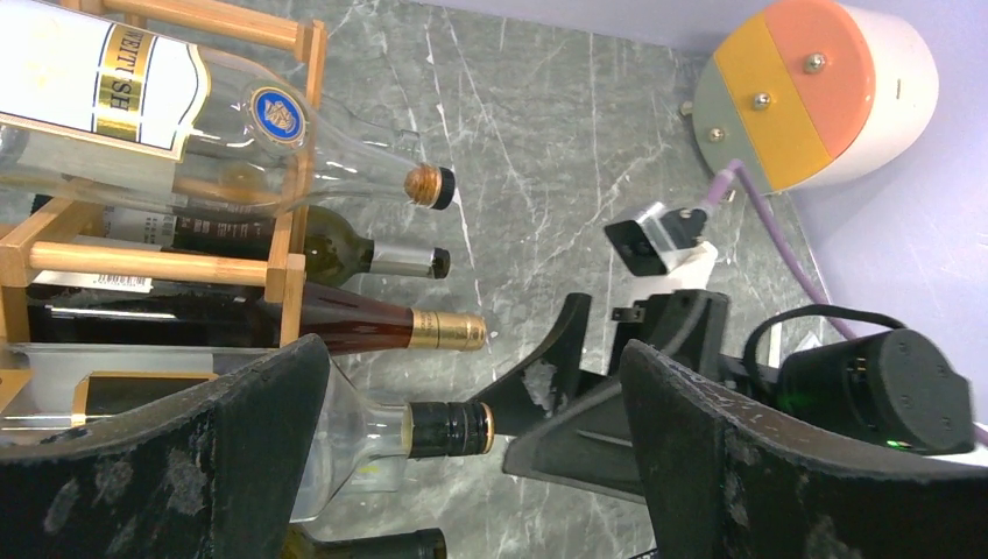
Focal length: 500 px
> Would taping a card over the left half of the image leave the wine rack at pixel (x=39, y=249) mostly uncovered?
no
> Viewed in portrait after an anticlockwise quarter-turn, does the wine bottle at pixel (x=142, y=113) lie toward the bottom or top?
bottom
